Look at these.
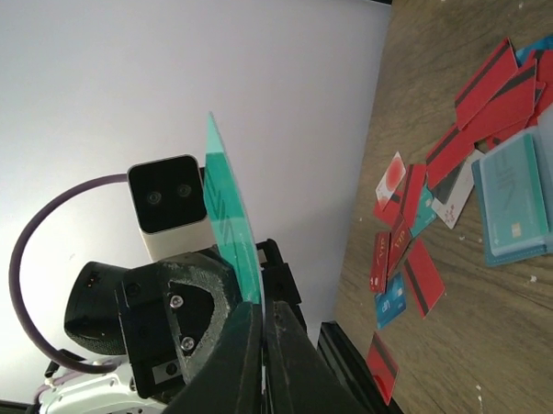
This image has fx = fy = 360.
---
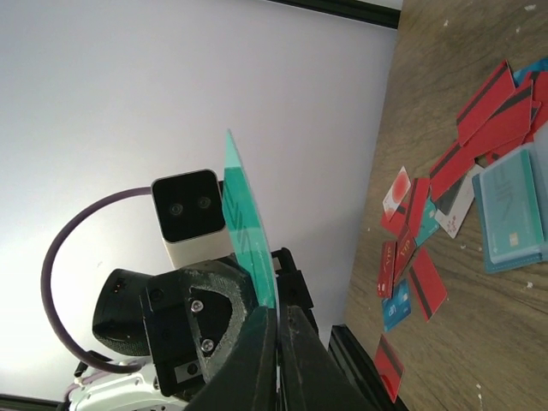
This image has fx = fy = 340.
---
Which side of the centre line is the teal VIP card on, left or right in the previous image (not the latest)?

right

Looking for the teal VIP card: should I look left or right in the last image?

right

